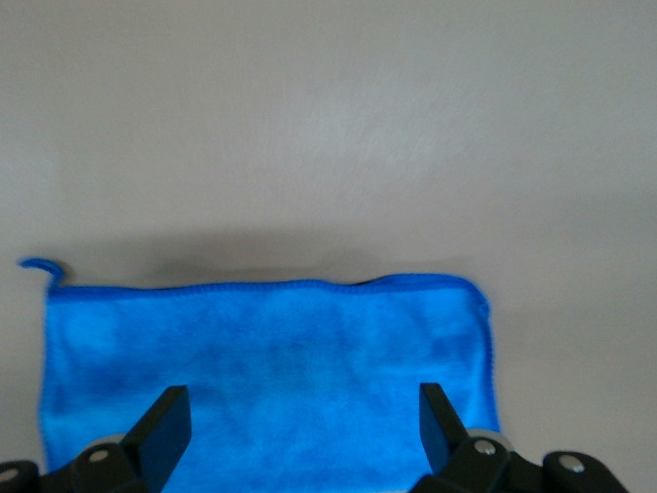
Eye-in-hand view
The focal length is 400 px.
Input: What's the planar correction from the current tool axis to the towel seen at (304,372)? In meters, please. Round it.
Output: left: 0.01 meters, down: 0.03 meters
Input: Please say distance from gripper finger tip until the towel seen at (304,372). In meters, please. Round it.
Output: 0.09 meters
